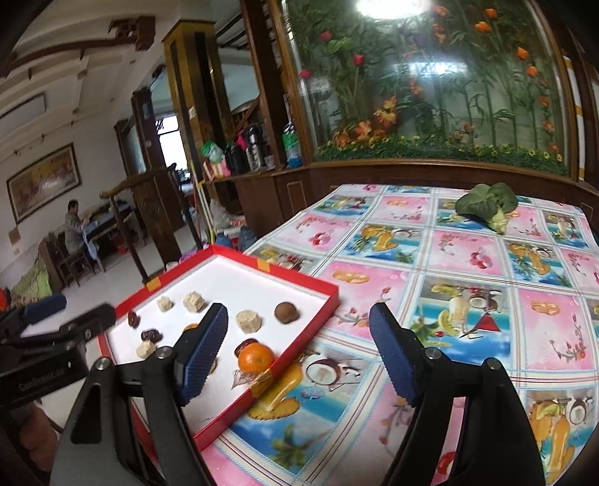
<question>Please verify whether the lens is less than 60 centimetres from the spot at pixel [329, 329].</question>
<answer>Yep.</answer>
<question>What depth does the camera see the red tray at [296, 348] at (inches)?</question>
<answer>8.1 inches.</answer>
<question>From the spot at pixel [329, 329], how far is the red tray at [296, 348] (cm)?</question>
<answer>5.1 centimetres.</answer>
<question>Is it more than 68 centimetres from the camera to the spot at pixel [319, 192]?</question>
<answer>Yep.</answer>
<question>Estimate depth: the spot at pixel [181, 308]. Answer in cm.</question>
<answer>29.6 centimetres.</answer>
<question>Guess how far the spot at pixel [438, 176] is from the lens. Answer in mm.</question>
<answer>1066 millimetres.</answer>
